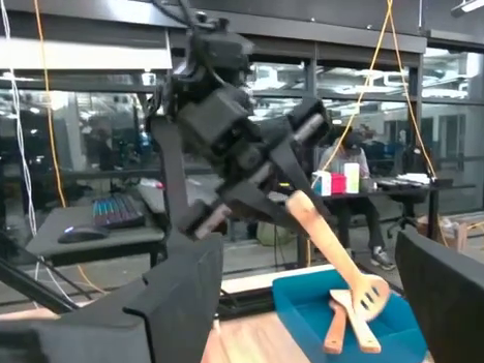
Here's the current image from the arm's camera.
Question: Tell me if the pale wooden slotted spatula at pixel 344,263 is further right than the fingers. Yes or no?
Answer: Yes.

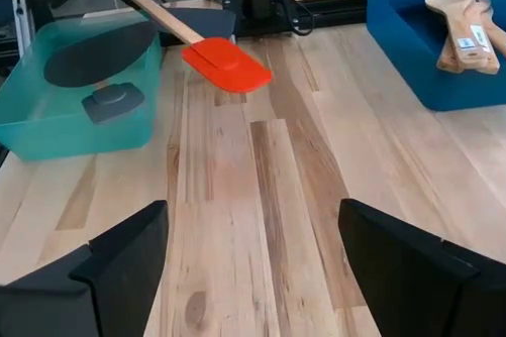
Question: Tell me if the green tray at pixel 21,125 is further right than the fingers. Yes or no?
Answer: No.

